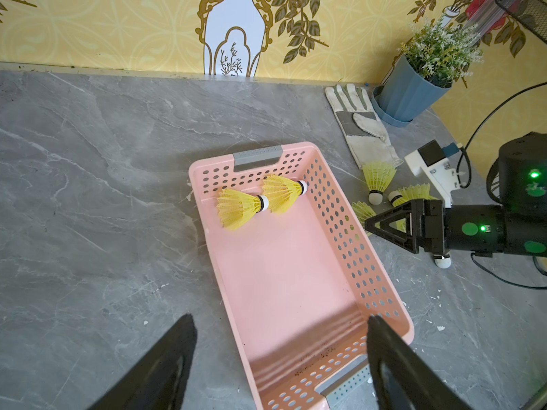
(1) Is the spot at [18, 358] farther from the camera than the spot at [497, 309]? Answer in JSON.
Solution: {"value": false}
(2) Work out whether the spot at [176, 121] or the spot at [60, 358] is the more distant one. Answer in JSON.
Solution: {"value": "spot at [176, 121]"}
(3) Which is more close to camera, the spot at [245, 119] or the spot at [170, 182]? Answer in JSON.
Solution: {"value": "spot at [170, 182]"}
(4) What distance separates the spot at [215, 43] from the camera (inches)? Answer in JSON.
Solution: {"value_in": 18.7}
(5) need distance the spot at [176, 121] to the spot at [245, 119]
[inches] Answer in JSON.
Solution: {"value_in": 5.3}
